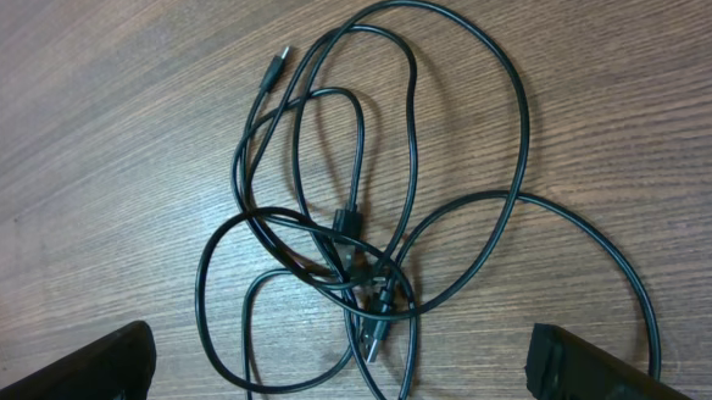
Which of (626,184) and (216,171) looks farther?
(216,171)

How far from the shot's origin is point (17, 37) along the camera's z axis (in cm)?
36.8

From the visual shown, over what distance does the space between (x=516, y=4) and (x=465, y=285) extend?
5.09 inches

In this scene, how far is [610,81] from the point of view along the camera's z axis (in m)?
0.161

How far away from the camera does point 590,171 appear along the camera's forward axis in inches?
6.32

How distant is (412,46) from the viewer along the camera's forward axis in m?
0.198

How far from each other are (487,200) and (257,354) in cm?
14.6

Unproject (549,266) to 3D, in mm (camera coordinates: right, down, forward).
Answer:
(79, 27, 163)

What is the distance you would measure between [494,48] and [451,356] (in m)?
0.139

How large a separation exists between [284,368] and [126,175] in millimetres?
181

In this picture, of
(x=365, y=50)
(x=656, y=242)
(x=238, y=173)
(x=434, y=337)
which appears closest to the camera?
(x=656, y=242)

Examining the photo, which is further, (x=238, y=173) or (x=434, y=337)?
(x=238, y=173)

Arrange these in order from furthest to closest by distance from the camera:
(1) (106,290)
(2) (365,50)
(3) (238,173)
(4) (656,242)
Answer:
(1) (106,290) → (3) (238,173) → (2) (365,50) → (4) (656,242)

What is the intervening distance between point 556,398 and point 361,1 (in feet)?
0.659

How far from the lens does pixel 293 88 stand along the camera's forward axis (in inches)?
8.79

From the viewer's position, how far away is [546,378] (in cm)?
9.1

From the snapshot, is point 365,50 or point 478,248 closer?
point 478,248

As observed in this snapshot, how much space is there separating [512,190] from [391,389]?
106mm

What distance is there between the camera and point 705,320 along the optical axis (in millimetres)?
141

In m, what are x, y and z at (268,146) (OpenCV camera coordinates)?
(-0.051, -0.031, 0.229)

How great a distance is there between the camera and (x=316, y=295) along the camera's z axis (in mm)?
205

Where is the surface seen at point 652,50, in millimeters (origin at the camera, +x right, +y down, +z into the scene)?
(116, -59, 156)

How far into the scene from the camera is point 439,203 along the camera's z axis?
184 mm
